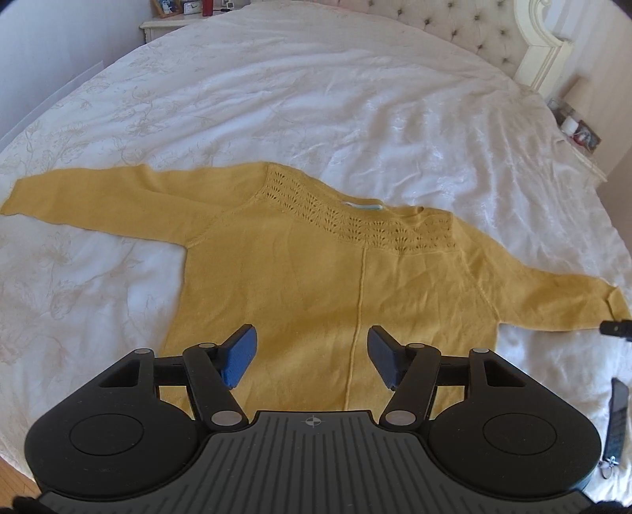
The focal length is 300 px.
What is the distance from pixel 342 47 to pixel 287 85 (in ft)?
1.248

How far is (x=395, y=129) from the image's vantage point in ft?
1.765

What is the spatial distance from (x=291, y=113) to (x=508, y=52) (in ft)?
4.953

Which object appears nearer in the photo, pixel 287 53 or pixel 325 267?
pixel 325 267

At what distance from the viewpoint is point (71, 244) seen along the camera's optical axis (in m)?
0.300

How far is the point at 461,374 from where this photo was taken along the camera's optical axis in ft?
0.281

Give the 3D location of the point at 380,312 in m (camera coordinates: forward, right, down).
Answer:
(0.332, 0.079, 0.057)

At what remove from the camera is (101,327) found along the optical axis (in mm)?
265

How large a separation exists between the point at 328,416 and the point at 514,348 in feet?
1.349

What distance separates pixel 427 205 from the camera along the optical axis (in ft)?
1.452

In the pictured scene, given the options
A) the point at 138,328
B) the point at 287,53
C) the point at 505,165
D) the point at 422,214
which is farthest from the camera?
the point at 287,53

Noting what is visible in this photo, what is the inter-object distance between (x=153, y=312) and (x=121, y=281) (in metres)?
0.059

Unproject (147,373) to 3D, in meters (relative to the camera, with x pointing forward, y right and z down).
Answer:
(0.076, -0.051, 0.034)

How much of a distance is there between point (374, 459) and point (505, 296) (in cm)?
43.0

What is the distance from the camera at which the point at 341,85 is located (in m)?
0.612

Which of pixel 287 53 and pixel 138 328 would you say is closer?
pixel 138 328

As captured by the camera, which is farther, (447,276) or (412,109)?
(412,109)

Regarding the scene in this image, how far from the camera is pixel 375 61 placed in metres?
0.734

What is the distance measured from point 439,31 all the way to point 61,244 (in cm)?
175.8

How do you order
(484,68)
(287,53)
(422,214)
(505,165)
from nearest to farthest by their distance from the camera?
1. (422,214)
2. (505,165)
3. (287,53)
4. (484,68)

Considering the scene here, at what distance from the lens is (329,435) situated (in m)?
0.056

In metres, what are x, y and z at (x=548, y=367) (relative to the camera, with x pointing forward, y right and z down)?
(0.321, 0.362, 0.158)

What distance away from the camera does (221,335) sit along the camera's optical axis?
0.293 m
